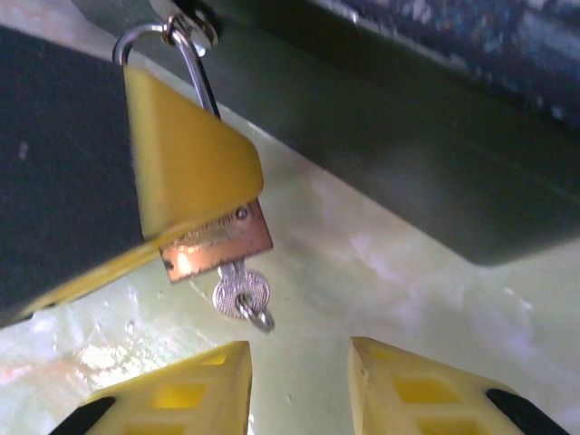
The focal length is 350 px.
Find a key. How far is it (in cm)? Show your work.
Position in the image: (240, 292)
Opposite edges: (236, 318), (257, 272)
Apparent size = √((257 − 236)² + (318 − 272)²) = 51 px
Actual size ≈ 1.4 cm
Distance from the camera = focal length × actual size ÷ apparent size = 350 × 1.4 ÷ 51 = 9.6 cm
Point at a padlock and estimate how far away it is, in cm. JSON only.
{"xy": [217, 243], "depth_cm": 9.4}
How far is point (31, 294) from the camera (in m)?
0.06
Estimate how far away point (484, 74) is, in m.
0.05
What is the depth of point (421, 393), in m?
0.07
